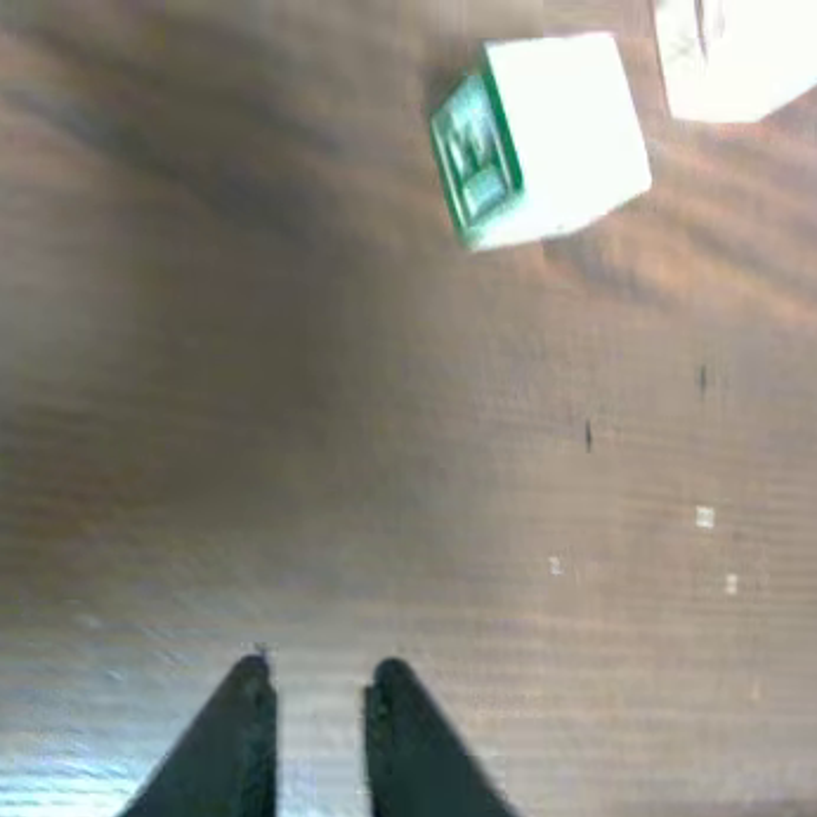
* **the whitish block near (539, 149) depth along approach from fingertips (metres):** 0.087
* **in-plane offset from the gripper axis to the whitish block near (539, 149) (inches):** 1.7 right, 2.2 up
